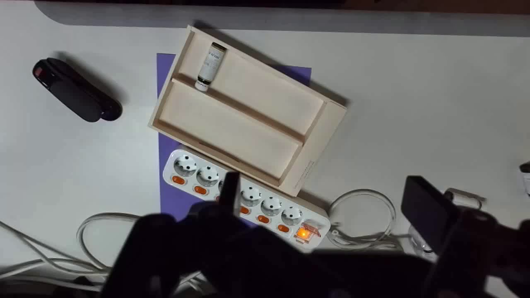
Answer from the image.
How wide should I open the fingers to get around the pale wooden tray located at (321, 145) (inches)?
That'd be about 7.3 in.

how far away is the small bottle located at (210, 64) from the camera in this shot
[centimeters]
Roughly 48.1 cm.

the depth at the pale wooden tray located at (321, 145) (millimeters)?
I'd estimate 529 mm.

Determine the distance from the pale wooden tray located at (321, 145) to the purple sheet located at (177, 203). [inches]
I'd say 11.6 in.

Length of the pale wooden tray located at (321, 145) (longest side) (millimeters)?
Maybe 288 mm.

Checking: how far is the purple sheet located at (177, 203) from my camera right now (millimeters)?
I'd say 587 mm.

